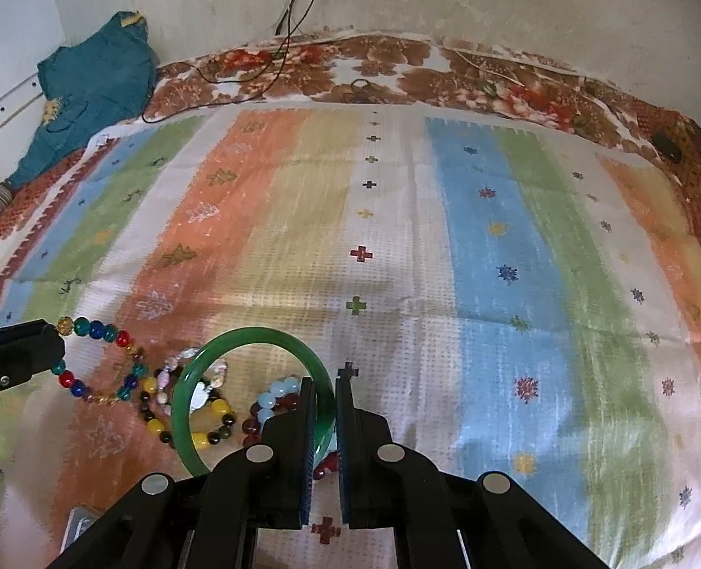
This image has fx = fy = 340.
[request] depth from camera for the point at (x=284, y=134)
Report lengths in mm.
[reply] 466mm
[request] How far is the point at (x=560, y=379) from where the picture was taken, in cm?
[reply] 23.2cm
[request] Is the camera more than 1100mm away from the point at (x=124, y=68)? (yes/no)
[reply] no
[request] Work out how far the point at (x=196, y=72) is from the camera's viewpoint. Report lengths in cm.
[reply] 67.3cm
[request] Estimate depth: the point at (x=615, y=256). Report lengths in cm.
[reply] 32.2cm
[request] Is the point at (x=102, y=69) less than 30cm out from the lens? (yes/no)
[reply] no
